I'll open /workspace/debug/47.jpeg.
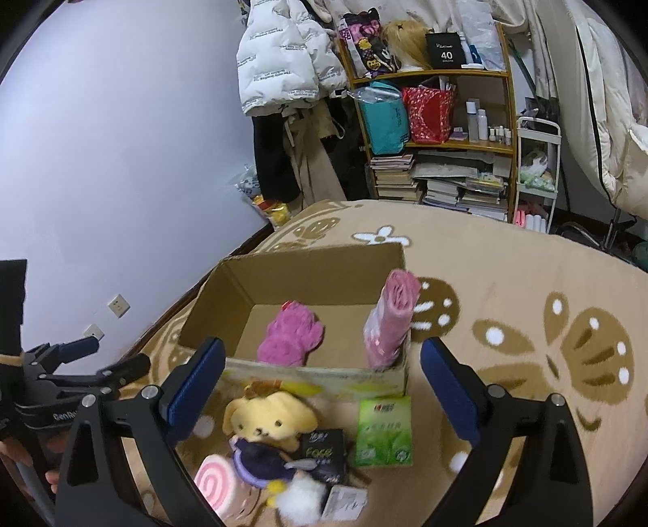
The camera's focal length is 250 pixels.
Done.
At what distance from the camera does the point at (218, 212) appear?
1.193 meters
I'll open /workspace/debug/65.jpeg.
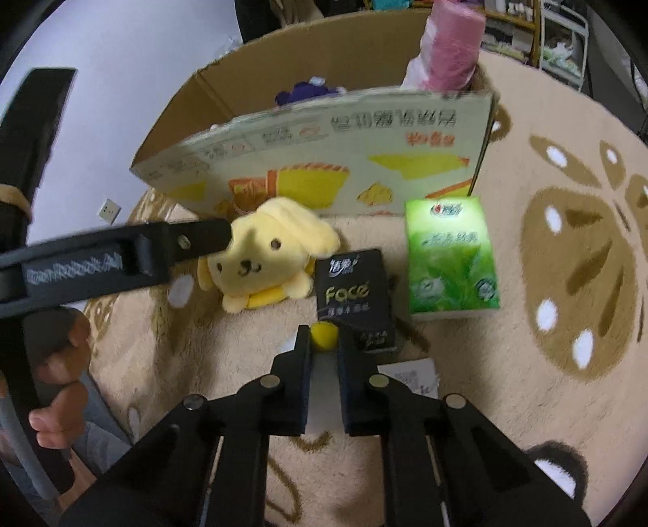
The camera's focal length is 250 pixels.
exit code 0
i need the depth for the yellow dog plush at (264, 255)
0.152 meters
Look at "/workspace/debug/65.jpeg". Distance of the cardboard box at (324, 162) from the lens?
0.130 meters
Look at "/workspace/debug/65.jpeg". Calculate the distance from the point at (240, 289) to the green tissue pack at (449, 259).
0.133 meters
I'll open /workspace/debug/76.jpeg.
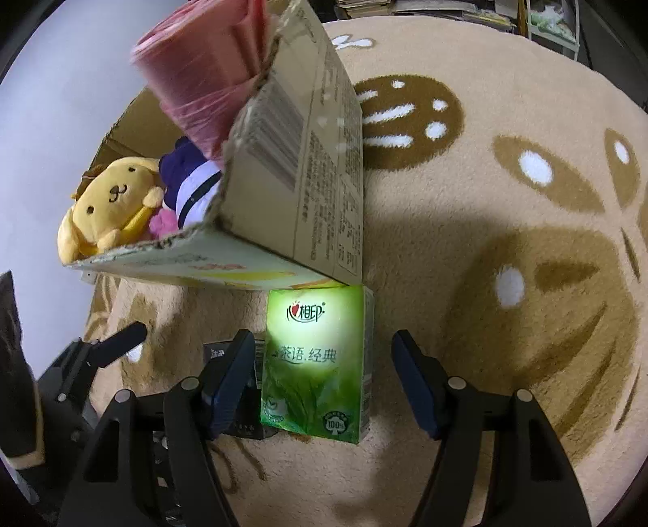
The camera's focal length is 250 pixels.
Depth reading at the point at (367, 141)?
0.159 meters
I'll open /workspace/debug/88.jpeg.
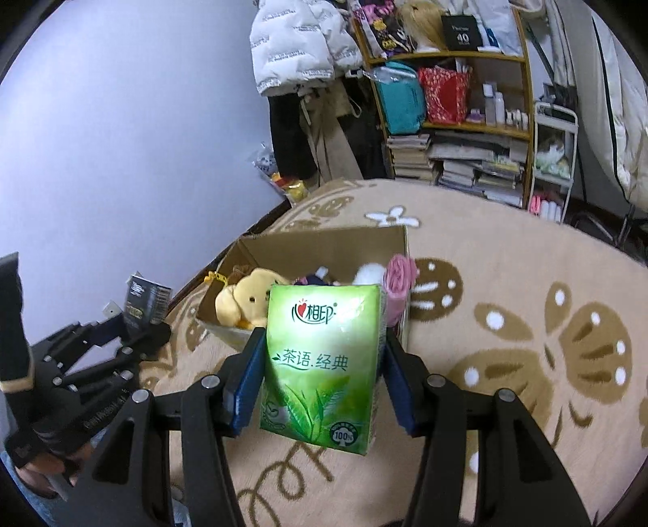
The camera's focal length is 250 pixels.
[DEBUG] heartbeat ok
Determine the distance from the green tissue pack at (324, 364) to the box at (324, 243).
0.240 meters
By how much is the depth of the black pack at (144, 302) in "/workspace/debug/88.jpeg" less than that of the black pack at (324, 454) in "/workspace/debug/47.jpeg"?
0.041 meters
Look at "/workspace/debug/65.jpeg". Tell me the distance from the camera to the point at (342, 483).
0.119 meters
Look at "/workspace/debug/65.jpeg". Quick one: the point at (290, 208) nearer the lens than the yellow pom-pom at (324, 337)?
No
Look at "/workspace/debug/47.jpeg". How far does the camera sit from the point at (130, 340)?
0.933 meters
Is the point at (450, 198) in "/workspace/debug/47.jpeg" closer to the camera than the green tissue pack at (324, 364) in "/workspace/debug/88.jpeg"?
No
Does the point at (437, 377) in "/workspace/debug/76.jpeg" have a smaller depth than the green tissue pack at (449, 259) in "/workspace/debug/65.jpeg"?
Yes
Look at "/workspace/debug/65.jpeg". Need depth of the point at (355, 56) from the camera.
0.164 meters
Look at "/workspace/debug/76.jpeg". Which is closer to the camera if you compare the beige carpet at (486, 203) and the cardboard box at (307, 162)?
The cardboard box
